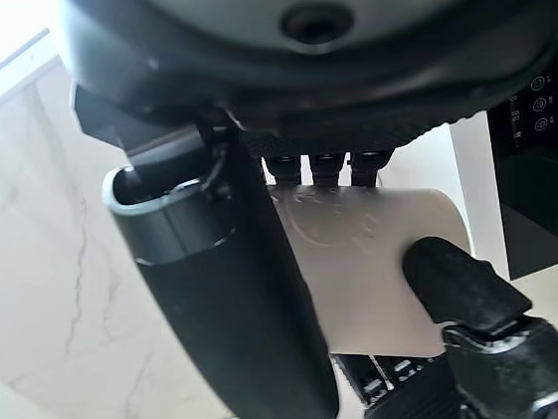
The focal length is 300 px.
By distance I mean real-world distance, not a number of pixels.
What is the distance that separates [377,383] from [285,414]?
9.6 centimetres

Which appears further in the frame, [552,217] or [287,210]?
[552,217]

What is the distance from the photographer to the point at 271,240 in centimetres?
7.0

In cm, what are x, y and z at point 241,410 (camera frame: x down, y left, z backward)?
(5.6, 1.0, -8.0)

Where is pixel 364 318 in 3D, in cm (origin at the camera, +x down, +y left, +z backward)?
(4.8, -3.8, -12.8)

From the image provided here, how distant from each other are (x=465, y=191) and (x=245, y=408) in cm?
34.7

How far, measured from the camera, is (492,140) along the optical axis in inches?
13.62

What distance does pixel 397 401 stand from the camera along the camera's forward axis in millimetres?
147

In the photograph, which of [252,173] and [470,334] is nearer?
[252,173]

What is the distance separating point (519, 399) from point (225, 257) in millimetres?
85

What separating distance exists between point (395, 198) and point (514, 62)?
0.085 m

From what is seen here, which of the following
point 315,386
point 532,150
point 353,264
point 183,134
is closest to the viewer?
point 183,134

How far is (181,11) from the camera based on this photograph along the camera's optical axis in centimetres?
4.1

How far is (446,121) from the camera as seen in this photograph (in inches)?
2.39

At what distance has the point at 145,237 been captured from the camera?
2.30 inches

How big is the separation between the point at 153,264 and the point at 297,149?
0.051 meters

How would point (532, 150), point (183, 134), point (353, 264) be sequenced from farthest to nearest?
1. point (532, 150)
2. point (353, 264)
3. point (183, 134)

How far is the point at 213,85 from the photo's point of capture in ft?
0.159

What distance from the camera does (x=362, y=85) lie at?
0.048 metres

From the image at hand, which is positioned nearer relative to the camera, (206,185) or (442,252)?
(206,185)

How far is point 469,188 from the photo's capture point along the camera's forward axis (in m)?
0.334

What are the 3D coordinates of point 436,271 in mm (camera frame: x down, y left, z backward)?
(22, -55, -102)

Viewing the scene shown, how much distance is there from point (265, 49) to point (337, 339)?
123mm
